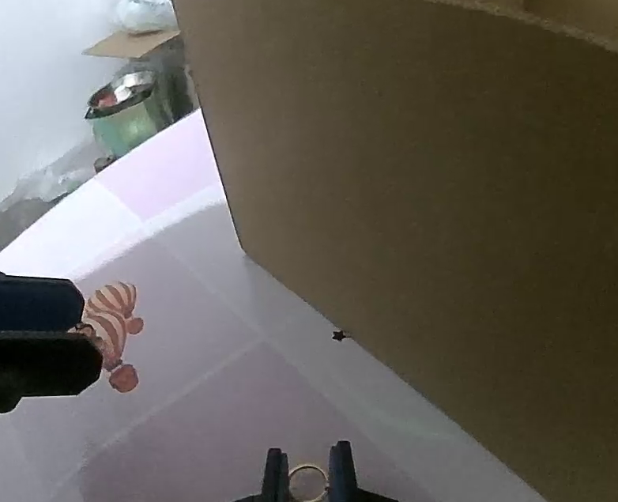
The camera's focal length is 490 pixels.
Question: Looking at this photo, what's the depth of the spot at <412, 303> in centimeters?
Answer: 11.9

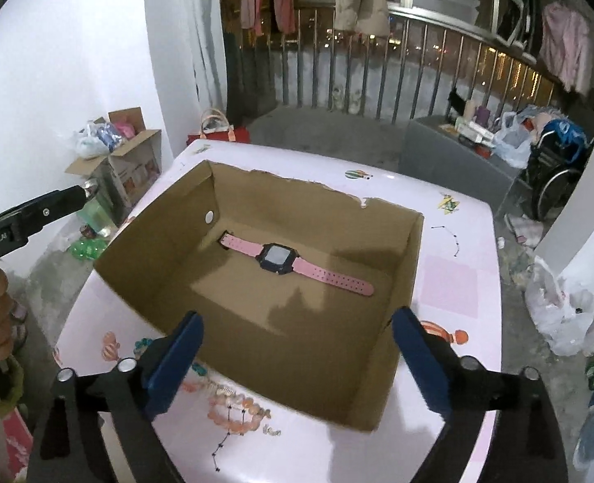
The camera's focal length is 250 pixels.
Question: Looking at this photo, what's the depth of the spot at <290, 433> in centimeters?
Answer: 20.7

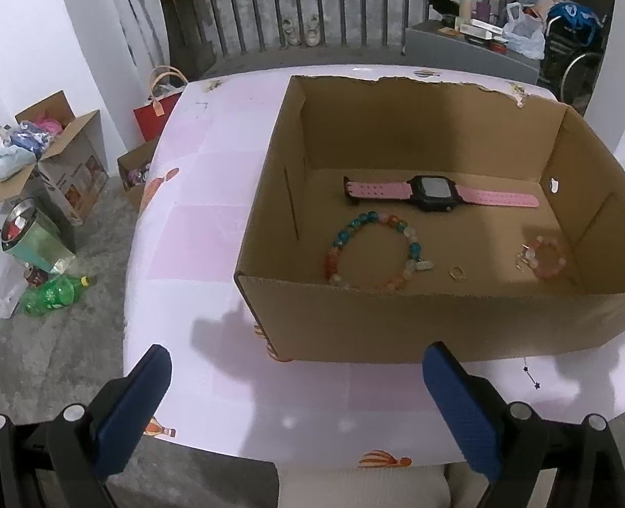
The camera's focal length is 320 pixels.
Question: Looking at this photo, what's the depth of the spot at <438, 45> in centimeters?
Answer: 96.4

